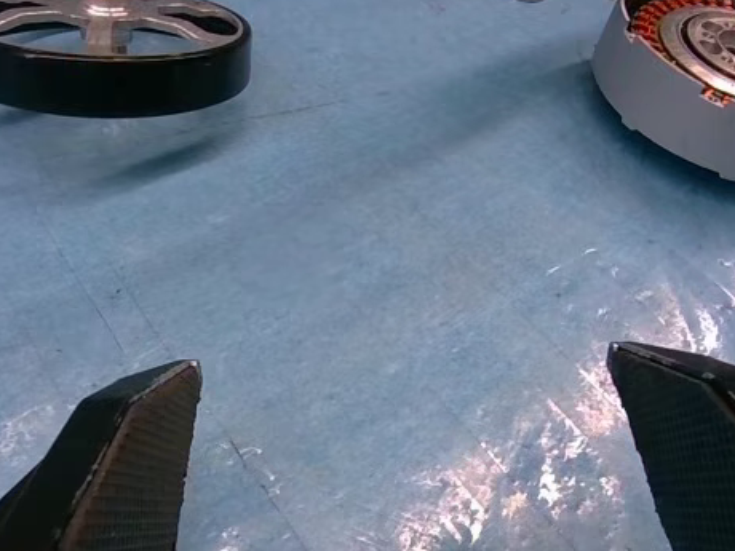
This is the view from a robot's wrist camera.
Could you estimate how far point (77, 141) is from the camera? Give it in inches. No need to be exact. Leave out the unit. 8
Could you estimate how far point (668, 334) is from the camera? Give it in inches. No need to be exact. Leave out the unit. 8
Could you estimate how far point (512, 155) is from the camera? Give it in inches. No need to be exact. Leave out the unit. 9
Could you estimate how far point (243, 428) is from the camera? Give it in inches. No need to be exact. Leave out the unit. 6
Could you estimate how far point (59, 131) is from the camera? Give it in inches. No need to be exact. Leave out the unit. 8
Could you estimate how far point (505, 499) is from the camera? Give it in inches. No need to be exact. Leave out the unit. 6
